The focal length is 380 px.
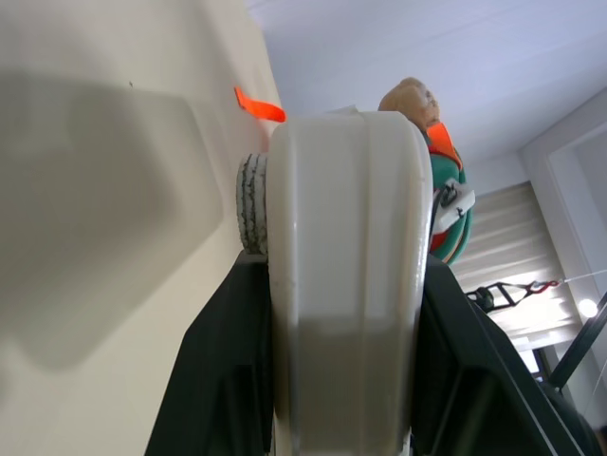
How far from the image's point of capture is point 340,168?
63 millimetres

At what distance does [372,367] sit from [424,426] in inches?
0.52

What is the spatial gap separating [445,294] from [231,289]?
0.130 feet

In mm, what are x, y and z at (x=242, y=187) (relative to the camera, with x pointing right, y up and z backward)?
(-13, 9, -80)

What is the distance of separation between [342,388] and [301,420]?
0.034 ft

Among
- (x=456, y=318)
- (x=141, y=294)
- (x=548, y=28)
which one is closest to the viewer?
(x=456, y=318)

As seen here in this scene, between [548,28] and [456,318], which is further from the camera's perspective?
[548,28]

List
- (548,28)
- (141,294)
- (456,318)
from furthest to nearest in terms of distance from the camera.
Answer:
(548,28)
(141,294)
(456,318)

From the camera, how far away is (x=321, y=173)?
0.063m

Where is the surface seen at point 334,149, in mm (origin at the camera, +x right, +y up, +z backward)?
(5, 14, -64)

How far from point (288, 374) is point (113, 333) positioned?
0.090 meters

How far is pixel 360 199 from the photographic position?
6.3 cm

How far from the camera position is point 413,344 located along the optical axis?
2.55 inches

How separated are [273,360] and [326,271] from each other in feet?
0.065

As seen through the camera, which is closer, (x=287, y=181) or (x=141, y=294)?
(x=287, y=181)

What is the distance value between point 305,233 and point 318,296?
1.1 centimetres

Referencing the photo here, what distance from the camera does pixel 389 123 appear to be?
66mm

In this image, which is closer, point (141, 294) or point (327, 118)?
point (327, 118)

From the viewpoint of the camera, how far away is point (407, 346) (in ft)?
0.211

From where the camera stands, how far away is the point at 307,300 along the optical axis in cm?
6.3

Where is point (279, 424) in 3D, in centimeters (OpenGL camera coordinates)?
(-0.5, -3.7, -7.0)

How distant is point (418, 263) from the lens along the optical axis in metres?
0.063

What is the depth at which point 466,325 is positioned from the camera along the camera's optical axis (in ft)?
0.199
